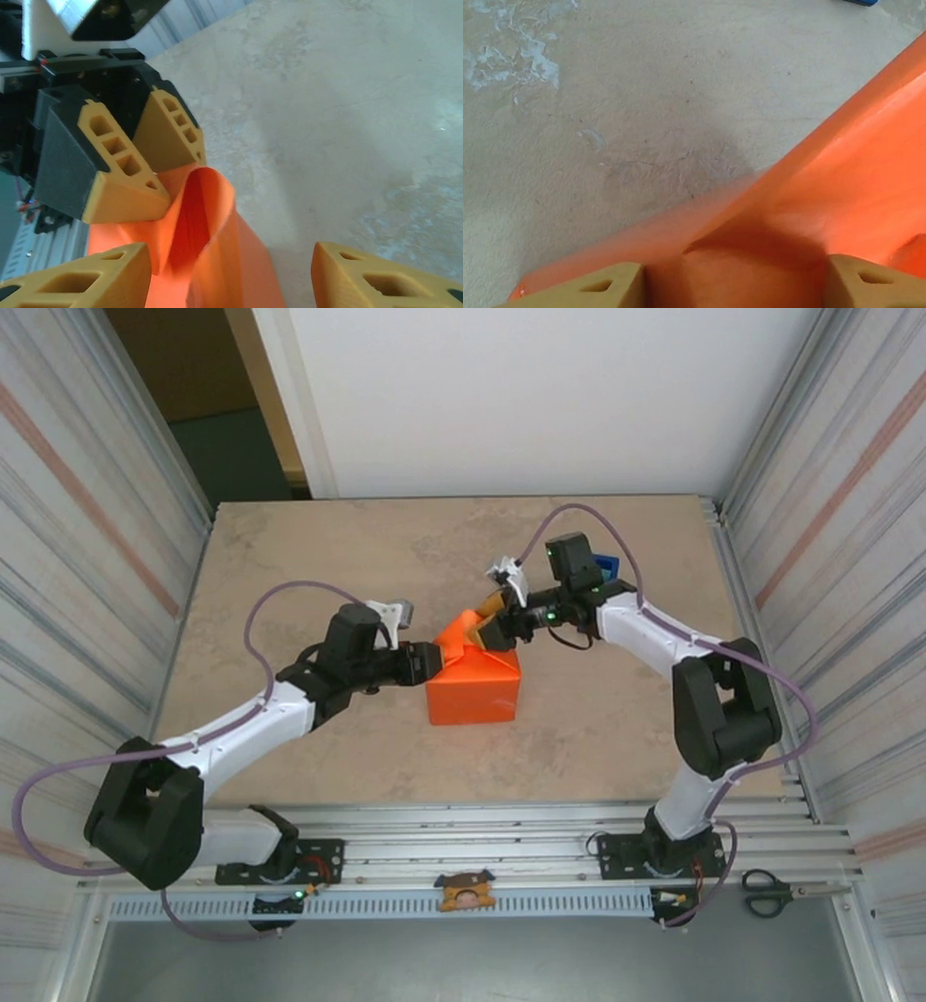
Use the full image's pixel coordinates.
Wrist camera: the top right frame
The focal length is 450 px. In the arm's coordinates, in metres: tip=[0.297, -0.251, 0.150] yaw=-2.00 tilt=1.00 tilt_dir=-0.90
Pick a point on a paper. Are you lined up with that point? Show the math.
Paper: pixel (743, 304)
Spot straight below the gripper: (731, 279)
Offset right in the image ≈ -0.006 m (measured parallel to the ground, though from here the point appears right of the landing spot)
Offset up in the image ≈ -0.005 m
Image right, in the arm's axes = (cos(yaw), sin(yaw)) = (cos(-2.00), sin(-2.00)) = (-0.416, -0.909)
Image up, in the arm's axes = (-sin(yaw), cos(yaw)) = (0.909, -0.416)
Move = offset right × image right + offset up × image up = -0.006 × (-0.416, -0.909) + (-0.005) × (0.909, -0.416) = (-0.002, 0.008) m
Goal = tip + move = (0.297, -0.251) + (-0.002, 0.008) = (0.295, -0.243) m
Length of the move = √((-0.002)² + 0.008²) = 0.008 m
Lined up (within 0.02 m)? 0.008 < 0.02, so yes
